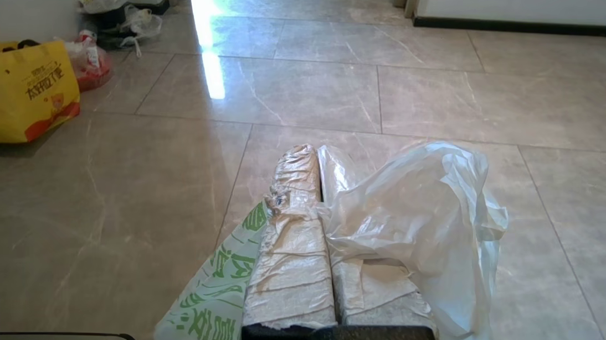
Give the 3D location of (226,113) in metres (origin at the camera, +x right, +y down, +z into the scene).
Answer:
(-0.260, -0.190, 1.202)

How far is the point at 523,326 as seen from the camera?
744 millimetres

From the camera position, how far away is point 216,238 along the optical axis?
859 millimetres

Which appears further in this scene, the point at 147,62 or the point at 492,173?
the point at 147,62

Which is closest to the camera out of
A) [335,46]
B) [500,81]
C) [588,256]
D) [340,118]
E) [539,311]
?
[539,311]

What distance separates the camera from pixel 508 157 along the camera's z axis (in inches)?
43.12

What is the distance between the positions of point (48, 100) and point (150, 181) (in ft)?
1.383

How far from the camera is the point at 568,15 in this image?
1617 mm

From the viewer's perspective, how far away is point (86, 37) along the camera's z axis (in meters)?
1.377

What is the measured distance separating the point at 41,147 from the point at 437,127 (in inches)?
49.12

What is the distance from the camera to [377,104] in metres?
1.258

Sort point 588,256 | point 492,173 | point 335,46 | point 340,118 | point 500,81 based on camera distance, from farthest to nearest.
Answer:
point 335,46 > point 500,81 > point 340,118 > point 492,173 > point 588,256

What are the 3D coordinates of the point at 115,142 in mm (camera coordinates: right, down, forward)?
(-585, -84, 1084)

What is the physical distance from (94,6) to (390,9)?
52.54 inches

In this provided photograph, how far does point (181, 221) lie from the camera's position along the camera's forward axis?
88.9 cm

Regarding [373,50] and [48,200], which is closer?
[48,200]

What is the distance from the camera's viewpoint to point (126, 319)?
0.713m

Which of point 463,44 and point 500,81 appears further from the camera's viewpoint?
point 463,44

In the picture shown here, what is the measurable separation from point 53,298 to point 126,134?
546 mm

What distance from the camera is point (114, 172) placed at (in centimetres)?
100.2

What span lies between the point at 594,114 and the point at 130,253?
59.64 inches

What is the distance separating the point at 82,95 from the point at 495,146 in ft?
4.626

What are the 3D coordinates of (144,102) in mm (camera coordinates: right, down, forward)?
(-560, -237, 1235)
